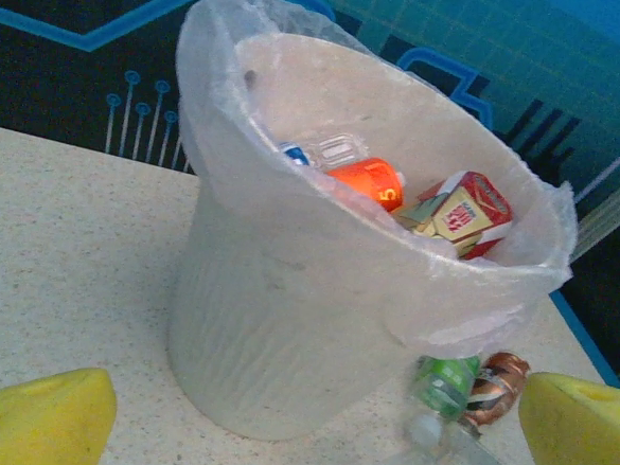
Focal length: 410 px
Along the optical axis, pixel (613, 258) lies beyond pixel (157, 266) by 30.3 centimeters.
